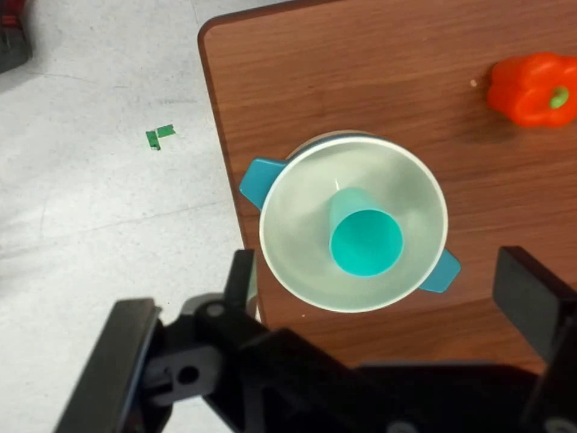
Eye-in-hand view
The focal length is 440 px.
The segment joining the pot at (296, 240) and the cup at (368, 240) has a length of 3 inches.
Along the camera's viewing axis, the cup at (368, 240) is 11 inches out.
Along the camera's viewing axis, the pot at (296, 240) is 14 inches out.
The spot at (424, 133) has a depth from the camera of 13 inches.
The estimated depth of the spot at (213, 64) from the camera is 13 inches.
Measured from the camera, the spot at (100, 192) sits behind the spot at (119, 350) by 41 inches.
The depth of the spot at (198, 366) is 4 inches.
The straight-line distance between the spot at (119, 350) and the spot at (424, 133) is 11 inches.
